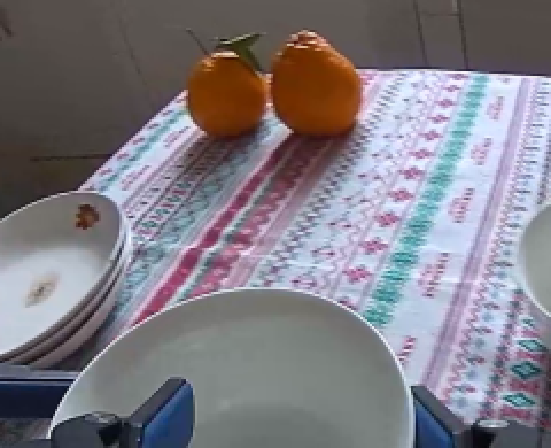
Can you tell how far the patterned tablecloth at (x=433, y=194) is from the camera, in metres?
0.406 metres.
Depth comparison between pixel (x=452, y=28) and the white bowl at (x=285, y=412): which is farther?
Pixel (x=452, y=28).
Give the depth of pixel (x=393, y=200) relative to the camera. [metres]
0.411 metres.
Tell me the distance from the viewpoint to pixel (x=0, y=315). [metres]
0.402 metres.
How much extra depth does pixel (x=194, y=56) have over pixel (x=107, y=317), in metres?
0.947 metres.
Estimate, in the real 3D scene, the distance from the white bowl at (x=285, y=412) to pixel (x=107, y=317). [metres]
0.261 metres.
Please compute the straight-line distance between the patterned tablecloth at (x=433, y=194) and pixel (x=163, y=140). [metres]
0.305 metres.
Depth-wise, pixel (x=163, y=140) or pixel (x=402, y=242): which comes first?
Pixel (x=402, y=242).
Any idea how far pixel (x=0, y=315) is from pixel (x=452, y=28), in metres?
0.953 metres.
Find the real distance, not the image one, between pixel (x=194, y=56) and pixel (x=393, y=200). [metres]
1.047 metres.
